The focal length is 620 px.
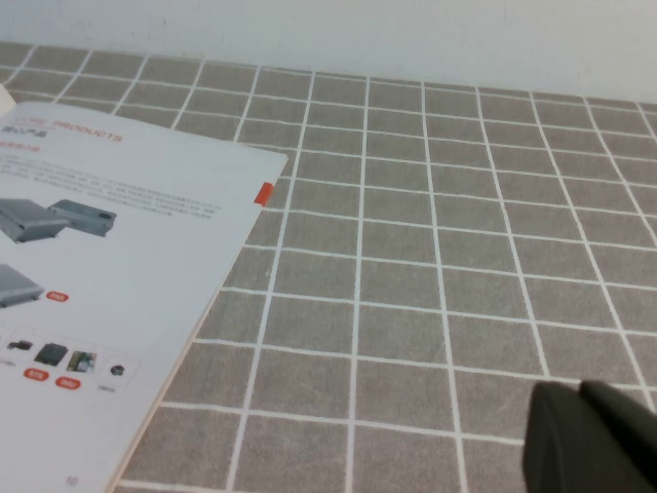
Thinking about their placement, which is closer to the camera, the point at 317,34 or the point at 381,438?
the point at 381,438

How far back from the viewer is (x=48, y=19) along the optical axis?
544 millimetres

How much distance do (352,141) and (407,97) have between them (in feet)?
0.309

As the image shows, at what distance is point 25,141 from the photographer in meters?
0.428

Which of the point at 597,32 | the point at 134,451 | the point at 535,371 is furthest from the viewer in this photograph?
the point at 597,32

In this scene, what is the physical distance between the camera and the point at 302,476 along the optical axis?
0.263 metres

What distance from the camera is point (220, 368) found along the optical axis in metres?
0.301

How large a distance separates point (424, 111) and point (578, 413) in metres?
0.448

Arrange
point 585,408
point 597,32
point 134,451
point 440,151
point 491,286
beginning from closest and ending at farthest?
point 585,408, point 134,451, point 491,286, point 440,151, point 597,32

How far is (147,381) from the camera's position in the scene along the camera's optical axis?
290 mm

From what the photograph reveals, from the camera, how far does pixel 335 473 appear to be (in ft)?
0.869

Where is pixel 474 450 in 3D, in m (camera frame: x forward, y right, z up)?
(0.280, 0.066, -0.085)

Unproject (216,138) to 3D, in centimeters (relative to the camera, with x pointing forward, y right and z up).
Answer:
(46.0, -8.2, 9.0)

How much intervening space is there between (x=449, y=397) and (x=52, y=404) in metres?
0.181

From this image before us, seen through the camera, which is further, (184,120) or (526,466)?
(184,120)

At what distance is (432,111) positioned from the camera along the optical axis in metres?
0.522

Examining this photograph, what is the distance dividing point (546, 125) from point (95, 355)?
39.9cm

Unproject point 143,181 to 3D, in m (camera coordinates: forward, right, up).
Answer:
(0.409, -0.121, 0.052)

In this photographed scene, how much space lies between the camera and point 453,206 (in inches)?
16.58

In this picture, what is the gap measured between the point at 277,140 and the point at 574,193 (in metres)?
0.218

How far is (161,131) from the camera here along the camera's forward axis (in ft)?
1.505

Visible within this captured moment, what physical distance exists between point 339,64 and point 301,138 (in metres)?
0.121

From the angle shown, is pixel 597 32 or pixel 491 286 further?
pixel 597 32
